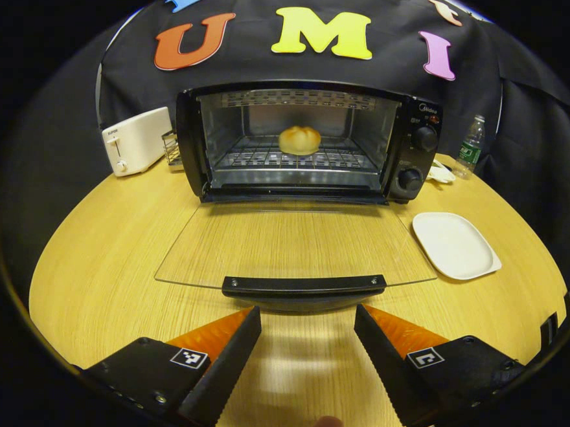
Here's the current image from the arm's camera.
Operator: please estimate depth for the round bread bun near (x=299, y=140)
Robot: Estimated at 0.284 metres.
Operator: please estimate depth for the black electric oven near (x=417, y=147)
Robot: Estimated at 0.199 metres.
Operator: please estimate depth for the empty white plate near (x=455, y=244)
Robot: Estimated at 0.206 metres.
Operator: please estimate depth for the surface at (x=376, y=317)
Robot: Estimated at 0.108 metres.
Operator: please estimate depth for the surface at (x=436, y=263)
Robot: Estimated at 0.183 metres.
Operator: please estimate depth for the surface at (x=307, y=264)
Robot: Estimated at 0.205 metres.
